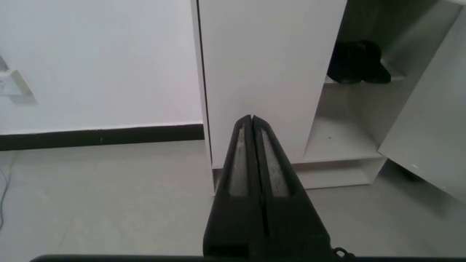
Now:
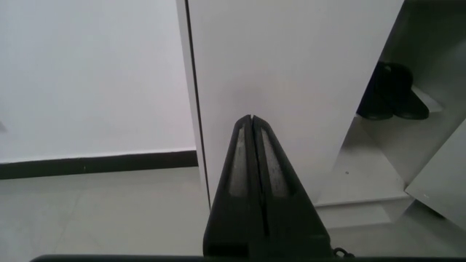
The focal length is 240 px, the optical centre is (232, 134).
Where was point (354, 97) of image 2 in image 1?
[324, 58]
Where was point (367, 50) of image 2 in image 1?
[331, 19]
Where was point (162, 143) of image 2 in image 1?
[169, 116]
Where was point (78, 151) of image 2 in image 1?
[96, 124]
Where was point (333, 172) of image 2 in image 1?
[318, 136]
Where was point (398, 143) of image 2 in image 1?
[373, 111]
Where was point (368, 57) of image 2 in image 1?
[332, 25]
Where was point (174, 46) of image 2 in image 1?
[182, 28]
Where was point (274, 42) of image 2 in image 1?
[261, 11]
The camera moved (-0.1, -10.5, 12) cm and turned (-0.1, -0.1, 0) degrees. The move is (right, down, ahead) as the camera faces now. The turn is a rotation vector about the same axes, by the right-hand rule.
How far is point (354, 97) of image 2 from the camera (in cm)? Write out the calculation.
Match in image 1: (324, 58)
Lens distortion: small
With the camera's turn undone = (324, 58) rotated by (0.1, 0.1, 0) degrees = (325, 57)
Disparity in y = 57 − 97 = -40 px
Pixels from centre = 57 − 134 = -77 px
Depth = (focal length × move down − pixels from centre × move ahead) ÷ disparity = (240 × (-10.5) − (-77) × 12) ÷ (-40) = (-2520 − (-924)) ÷ (-40) = -1596 ÷ (-40) = 39.9 cm
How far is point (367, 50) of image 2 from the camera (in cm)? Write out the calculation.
Match in image 1: (331, 19)
Lens distortion: small
With the camera's turn undone = (331, 19) rotated by (0.1, 0.1, 0) degrees = (332, 18)
Disparity in x = 332 − 367 = -35 px
Pixels from centre = 332 − 232 = 100 px
Depth = (focal length × move right − pixels from centre × move ahead) ÷ disparity = (240 × (-0.1) − 100 × 12) ÷ (-35) = (-24 − 1200) ÷ (-35) = -1224 ÷ (-35) = 35.0 cm
